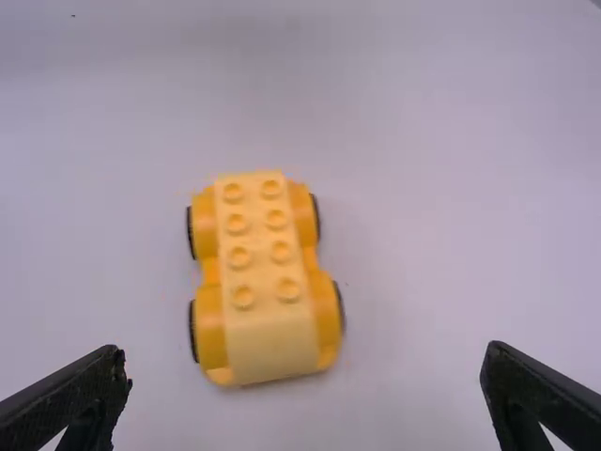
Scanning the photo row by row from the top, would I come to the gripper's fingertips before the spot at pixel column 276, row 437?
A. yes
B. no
A
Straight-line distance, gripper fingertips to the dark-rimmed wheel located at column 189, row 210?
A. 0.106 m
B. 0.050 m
A
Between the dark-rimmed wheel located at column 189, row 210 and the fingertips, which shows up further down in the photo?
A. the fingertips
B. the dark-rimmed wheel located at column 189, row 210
A
